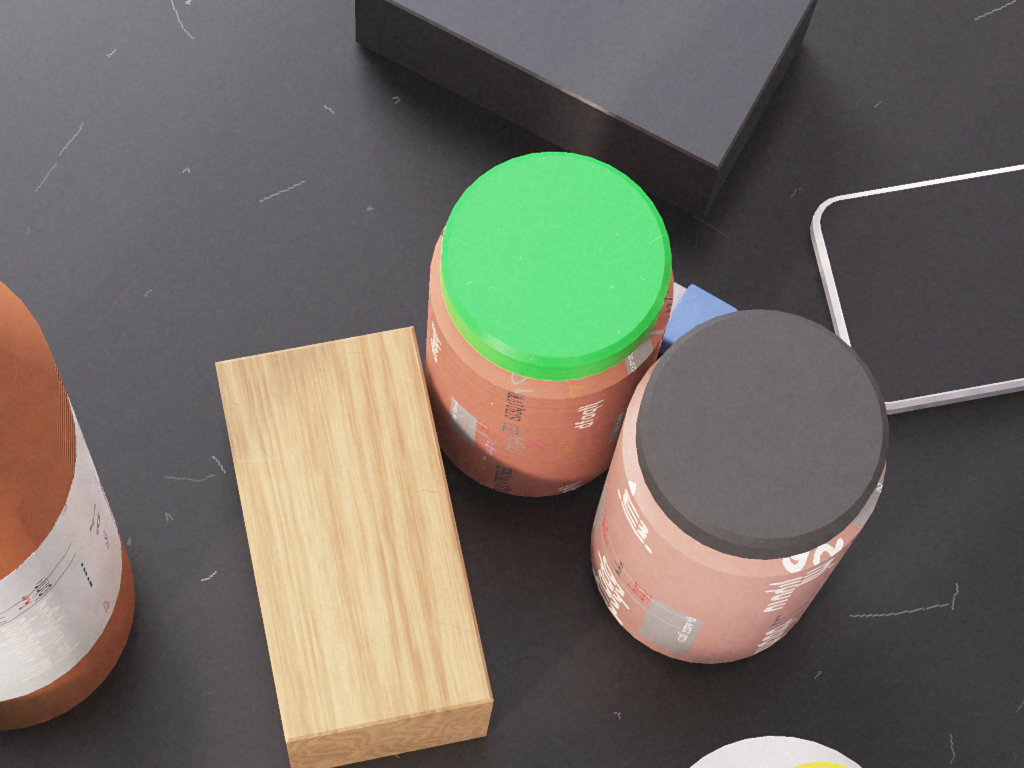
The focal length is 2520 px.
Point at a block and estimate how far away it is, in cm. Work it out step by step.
Location: (355, 550)
Opposite edges: (319, 343), (395, 753)
Span in the image = sqrt((395 - 319)**2 + (753 - 343)**2) = 417 px
Actual span ~ 11.8 cm
Distance = focal length * actual span / span in the image = 2520 * 11.8 / 417 = 71.3 cm
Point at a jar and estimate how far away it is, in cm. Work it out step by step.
Location: (544, 320)
Opposite edges: (428, 318), (665, 330)
Span in the image = sqrt((665 - 428)**2 + (330 - 318)**2) = 237 px
Actual span ~ 6.3 cm
Distance = focal length * actual span / span in the image = 2520 * 6.3 / 237 = 67.0 cm
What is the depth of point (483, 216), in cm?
65.3
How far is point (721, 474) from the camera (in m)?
0.624
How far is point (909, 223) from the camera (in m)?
0.780
